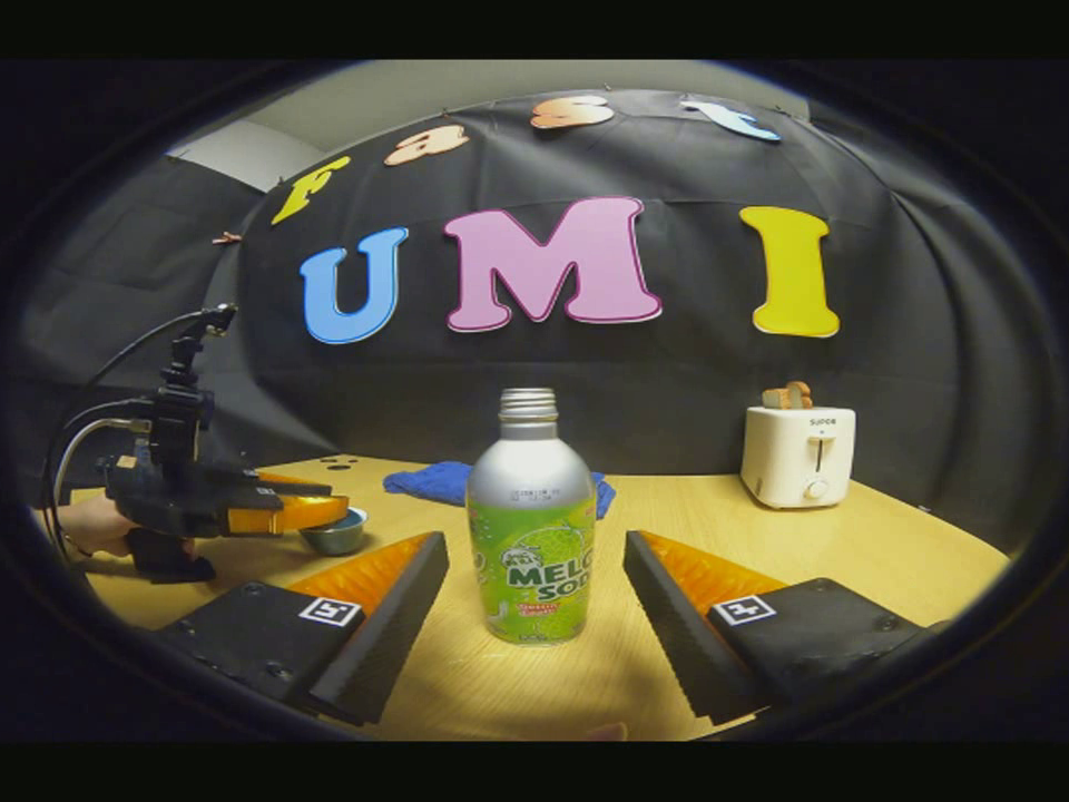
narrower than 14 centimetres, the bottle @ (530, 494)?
yes
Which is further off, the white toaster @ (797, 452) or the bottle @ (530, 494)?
white toaster
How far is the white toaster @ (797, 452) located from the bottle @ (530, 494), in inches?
15.3
